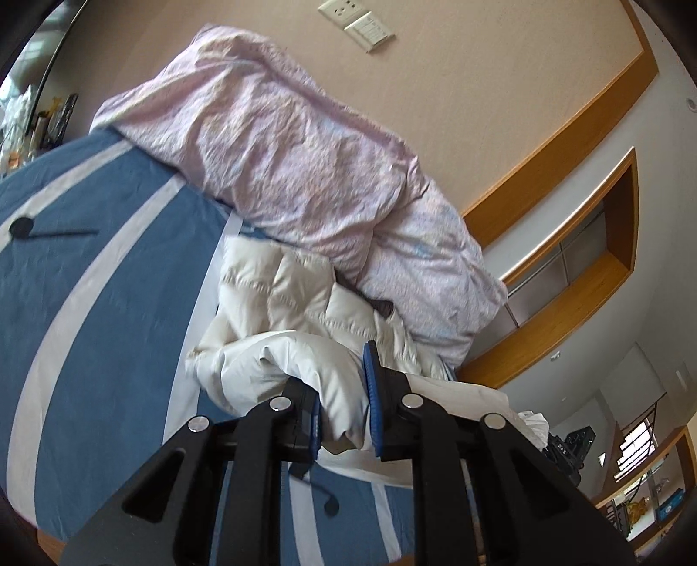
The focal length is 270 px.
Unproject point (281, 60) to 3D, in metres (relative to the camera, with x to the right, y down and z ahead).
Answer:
(-0.122, -0.410, 0.358)

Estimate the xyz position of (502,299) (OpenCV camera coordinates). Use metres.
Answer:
(0.562, 0.060, 0.857)

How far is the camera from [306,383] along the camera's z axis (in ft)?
0.291

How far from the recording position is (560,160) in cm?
60.2

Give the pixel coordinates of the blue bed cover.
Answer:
(87, 304)

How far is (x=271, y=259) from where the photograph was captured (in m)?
0.343

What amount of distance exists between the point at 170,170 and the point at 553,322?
6.679 feet

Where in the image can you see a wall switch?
(357, 21)

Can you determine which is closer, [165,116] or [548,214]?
[165,116]

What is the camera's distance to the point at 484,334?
160.2cm

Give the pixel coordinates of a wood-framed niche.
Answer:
[610, 261]

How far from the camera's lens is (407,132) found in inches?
22.38

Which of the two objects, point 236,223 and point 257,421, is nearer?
point 257,421

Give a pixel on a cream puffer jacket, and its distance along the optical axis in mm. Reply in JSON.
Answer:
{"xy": [279, 296], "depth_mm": 328}

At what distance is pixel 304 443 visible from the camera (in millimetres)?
63

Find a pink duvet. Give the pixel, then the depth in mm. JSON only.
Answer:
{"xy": [283, 144], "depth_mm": 410}

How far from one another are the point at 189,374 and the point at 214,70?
0.472 meters

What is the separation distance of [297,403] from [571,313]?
195.4 centimetres

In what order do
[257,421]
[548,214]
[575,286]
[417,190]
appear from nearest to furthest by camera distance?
1. [257,421]
2. [417,190]
3. [548,214]
4. [575,286]

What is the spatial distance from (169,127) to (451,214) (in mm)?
633

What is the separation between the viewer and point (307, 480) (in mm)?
224

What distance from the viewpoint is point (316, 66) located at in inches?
17.65
